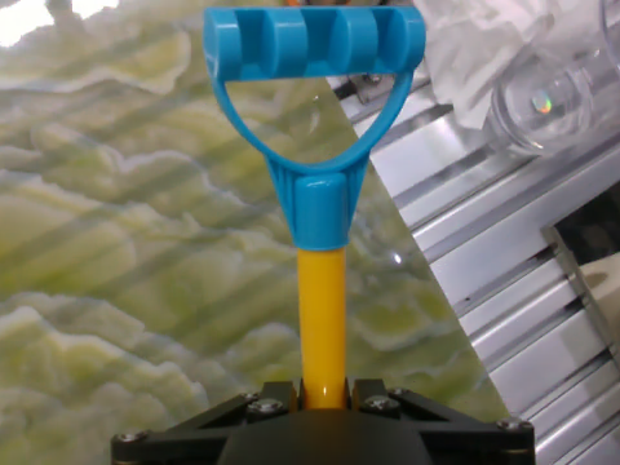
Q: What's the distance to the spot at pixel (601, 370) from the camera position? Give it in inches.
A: 15.2
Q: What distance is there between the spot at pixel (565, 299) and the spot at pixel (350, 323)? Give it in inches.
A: 5.9
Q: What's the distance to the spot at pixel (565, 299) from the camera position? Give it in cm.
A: 38.5
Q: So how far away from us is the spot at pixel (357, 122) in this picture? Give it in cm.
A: 36.9
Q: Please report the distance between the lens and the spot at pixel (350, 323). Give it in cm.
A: 35.6
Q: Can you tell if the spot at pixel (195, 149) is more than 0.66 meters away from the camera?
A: Nope
